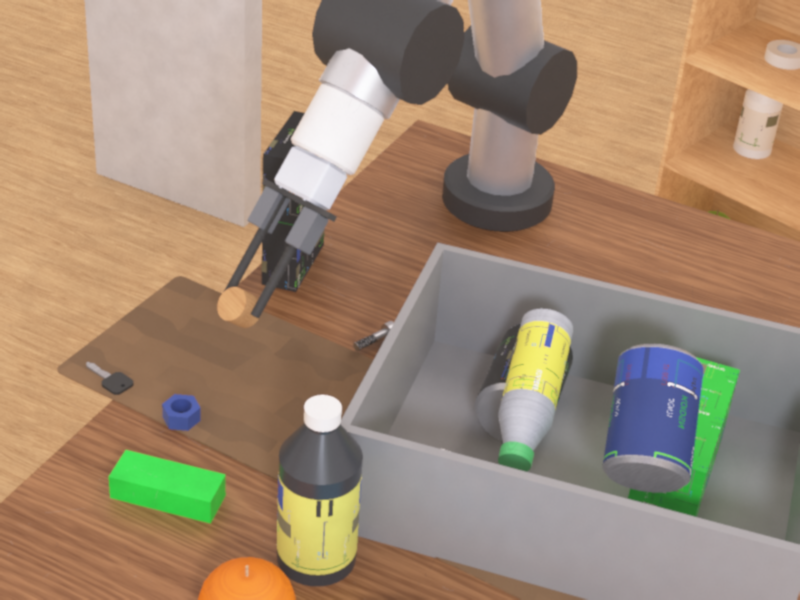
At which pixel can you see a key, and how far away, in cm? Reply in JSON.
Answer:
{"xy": [112, 380], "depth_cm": 145.7}

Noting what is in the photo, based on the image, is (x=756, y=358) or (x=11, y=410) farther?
(x=11, y=410)

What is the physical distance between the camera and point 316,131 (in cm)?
140.1

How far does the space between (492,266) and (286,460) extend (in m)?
0.360

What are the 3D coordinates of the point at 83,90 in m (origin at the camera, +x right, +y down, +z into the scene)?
(-0.786, -0.520, 3.661)

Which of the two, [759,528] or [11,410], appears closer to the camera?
[759,528]

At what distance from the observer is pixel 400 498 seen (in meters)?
1.274

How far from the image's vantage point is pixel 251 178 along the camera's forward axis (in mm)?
3178

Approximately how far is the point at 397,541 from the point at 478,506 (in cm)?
9.6

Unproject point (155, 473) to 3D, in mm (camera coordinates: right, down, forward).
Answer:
(-220, 156, 1327)

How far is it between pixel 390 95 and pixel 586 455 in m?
0.393

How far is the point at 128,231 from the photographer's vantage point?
318.8 cm

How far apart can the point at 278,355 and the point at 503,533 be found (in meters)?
0.359

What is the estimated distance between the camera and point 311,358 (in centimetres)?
151.0

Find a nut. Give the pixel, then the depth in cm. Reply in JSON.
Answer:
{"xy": [181, 406], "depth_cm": 142.7}

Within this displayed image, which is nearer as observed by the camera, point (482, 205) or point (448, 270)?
point (448, 270)

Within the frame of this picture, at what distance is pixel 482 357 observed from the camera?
1.527 metres

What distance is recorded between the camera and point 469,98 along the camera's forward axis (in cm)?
166.1

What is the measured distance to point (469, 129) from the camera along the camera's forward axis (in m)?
3.631
